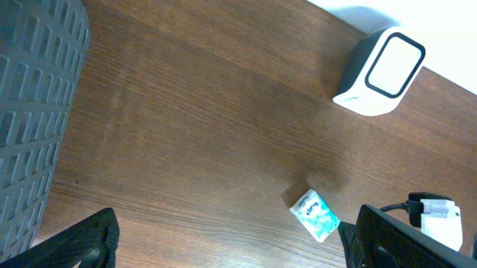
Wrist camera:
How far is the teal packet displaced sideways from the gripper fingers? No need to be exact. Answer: 117mm right
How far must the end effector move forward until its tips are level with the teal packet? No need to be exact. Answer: roughly 233mm
